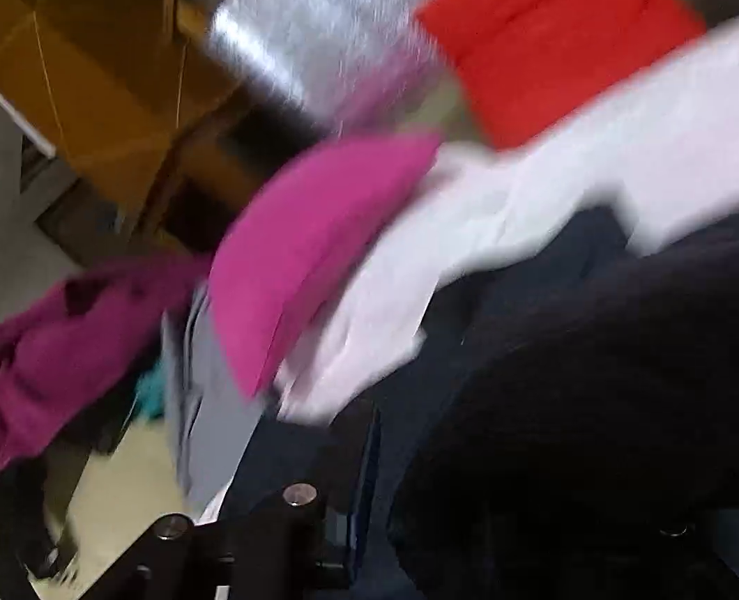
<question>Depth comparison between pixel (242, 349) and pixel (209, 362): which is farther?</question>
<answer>pixel (209, 362)</answer>
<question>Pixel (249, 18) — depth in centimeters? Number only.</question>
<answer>72.6</answer>
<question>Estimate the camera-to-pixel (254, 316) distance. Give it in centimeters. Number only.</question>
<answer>54.0</answer>
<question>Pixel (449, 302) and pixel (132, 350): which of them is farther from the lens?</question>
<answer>pixel (132, 350)</answer>
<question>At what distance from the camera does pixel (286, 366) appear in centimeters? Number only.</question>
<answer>56.5</answer>
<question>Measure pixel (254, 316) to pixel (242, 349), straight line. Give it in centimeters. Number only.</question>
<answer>4.9</answer>
